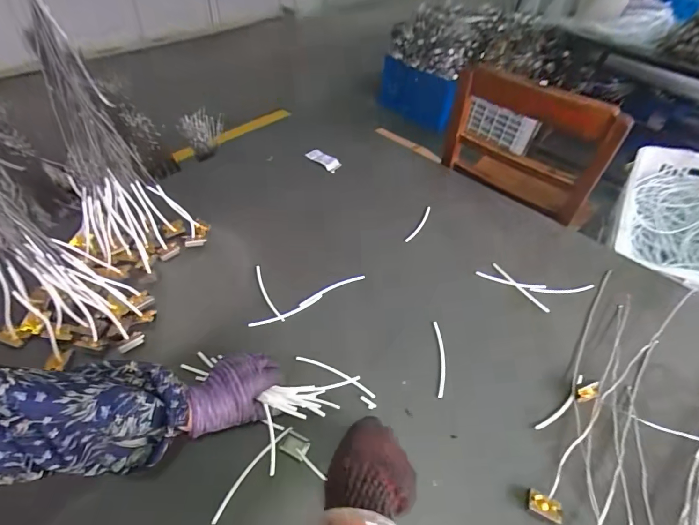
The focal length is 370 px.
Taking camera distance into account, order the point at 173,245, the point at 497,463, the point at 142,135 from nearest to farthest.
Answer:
the point at 497,463 → the point at 173,245 → the point at 142,135

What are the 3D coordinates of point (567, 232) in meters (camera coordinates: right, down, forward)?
(0.471, -0.065, 0.803)

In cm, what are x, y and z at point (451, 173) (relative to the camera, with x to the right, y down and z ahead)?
(26.6, -23.2, 97.1)

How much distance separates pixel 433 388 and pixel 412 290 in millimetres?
158

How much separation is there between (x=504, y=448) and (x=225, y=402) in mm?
371

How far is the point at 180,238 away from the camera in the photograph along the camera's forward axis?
696mm

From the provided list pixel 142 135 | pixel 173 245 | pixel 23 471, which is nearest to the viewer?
pixel 23 471

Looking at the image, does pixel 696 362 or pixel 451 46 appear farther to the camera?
pixel 451 46

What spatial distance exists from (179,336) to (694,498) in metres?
0.749

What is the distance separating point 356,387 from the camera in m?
0.520

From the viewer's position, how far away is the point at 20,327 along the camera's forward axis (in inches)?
21.17

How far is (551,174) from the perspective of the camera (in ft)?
2.704

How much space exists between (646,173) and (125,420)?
53.70 inches

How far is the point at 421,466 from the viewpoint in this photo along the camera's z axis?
474 mm

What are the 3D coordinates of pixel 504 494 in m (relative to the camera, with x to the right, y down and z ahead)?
(0.191, 0.285, 0.457)

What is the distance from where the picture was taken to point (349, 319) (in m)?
0.642

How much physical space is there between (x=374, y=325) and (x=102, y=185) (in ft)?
1.582

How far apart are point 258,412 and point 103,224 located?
401mm

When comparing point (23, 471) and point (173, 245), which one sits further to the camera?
point (173, 245)

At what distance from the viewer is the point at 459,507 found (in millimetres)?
448

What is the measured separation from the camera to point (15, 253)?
46.8 centimetres

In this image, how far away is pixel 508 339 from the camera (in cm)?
60.1

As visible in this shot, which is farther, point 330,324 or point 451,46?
point 451,46
